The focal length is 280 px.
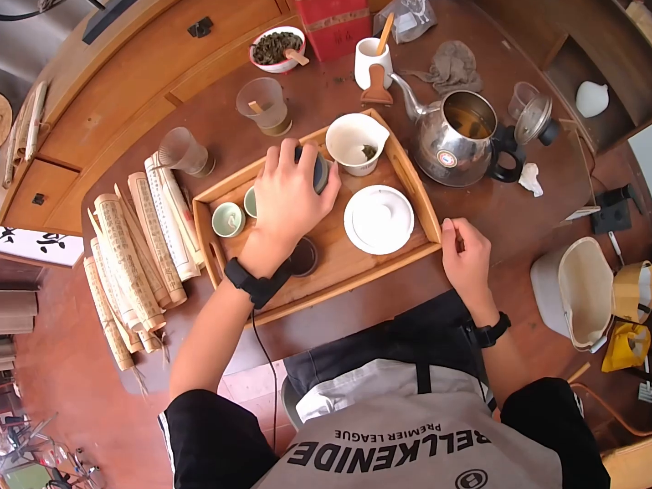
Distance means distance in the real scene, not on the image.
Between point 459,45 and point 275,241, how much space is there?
55.0 centimetres

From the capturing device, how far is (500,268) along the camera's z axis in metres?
0.889

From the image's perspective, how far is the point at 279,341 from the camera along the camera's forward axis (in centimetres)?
46.4

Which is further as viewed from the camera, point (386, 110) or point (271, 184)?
point (386, 110)

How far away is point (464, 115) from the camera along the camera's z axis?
0.382 m

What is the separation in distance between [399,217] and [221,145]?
1.227 ft

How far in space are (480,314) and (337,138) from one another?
33.8cm

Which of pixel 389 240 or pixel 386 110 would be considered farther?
pixel 386 110

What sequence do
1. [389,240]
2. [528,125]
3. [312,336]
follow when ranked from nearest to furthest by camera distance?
[528,125] < [389,240] < [312,336]

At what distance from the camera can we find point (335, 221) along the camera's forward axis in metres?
0.449

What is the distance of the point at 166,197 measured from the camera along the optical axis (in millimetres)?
480

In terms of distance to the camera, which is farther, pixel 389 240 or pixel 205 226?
pixel 205 226

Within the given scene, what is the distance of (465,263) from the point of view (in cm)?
35.9

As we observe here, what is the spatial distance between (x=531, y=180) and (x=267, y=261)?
452mm

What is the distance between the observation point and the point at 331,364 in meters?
0.517

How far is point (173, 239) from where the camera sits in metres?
0.471

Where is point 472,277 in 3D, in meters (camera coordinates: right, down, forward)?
(0.211, 0.047, 0.361)

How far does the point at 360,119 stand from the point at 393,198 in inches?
4.82

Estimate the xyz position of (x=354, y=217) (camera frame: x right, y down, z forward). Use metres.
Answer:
(0.039, -0.037, 0.380)

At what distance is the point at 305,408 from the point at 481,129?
61.8 cm

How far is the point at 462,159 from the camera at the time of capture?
1.181 ft

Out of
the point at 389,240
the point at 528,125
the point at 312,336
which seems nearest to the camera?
the point at 528,125

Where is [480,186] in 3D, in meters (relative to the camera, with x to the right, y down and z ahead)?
(0.263, -0.099, 0.418)
